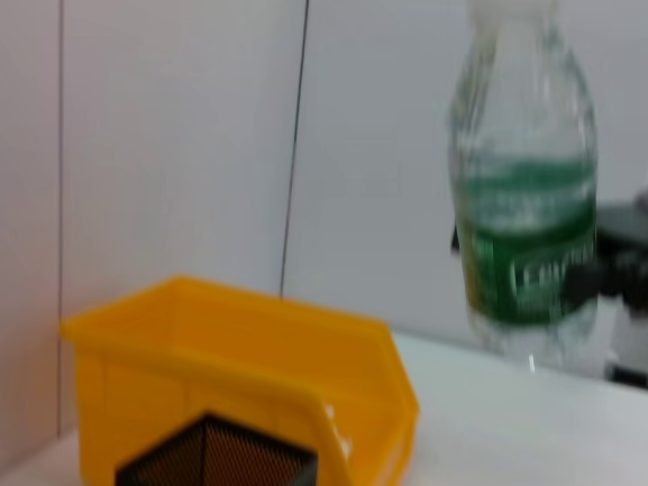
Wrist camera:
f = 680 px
Tell me if the yellow bin located at [247, 358] is nearer to the camera than 100 cm. Reply YES or NO.
Answer:
YES
How far away does the surface at [307, 7] sit from the point where this was shot? [centimeters] A rough figure will do. Leave out the unit.
Answer:
82
Say the depth of the surface at [466, 47]. [centimeters] A rough figure will do. Leave out the unit.
Answer:
76
Judging from the image, how far is the surface at [466, 47] from the yellow bin located at [247, 358]? [centimeters] A rough figure will do. Leave out the unit.
Answer:
44
